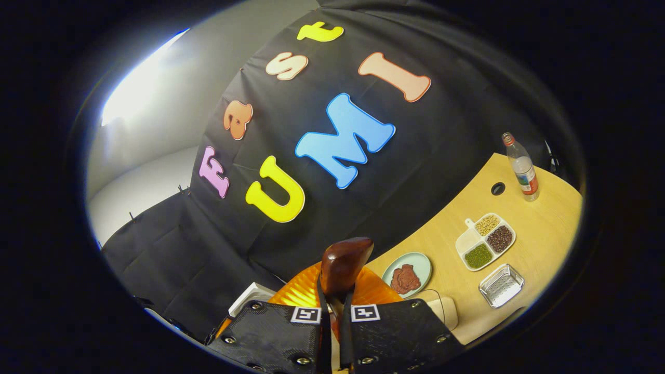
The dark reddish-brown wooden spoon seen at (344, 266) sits 8 cm from the camera.
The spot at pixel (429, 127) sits 55 cm from the camera.
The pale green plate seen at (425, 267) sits 43 cm from the camera.
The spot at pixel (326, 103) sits 63 cm from the camera.
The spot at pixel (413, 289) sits 39 cm from the camera.
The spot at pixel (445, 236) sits 46 cm from the camera.
